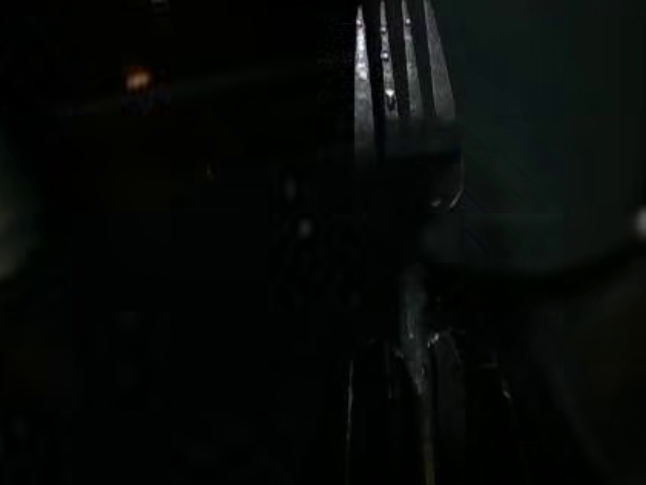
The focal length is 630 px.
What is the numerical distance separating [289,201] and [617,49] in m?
0.178

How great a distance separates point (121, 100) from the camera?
35.9 centimetres

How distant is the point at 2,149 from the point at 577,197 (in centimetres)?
26.1

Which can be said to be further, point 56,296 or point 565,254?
point 56,296

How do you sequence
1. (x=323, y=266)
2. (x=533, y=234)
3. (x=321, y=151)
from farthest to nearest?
(x=321, y=151)
(x=323, y=266)
(x=533, y=234)

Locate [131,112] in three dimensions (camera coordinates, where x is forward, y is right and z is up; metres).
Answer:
(0.360, -0.106, 0.071)

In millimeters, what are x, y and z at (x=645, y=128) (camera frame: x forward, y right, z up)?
(230, 122, 43)

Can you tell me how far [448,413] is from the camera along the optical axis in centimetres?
8.5

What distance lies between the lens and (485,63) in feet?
0.666

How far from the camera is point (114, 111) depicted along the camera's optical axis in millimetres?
360

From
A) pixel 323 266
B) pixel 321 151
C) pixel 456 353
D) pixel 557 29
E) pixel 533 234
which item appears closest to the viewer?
pixel 456 353

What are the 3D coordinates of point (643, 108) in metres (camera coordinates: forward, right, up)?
(0.224, 0.117, 0.049)

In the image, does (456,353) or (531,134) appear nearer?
(456,353)

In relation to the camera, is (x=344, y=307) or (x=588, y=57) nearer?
(x=588, y=57)

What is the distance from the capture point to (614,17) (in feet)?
0.648

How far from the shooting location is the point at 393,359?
0.093 m

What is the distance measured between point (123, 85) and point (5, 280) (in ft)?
0.397

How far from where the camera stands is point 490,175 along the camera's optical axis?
22.7 centimetres

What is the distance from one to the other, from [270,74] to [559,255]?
19.2 cm

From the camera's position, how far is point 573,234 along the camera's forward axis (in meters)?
0.244

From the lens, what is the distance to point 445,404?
8.7 centimetres

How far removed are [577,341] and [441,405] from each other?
20.7 centimetres
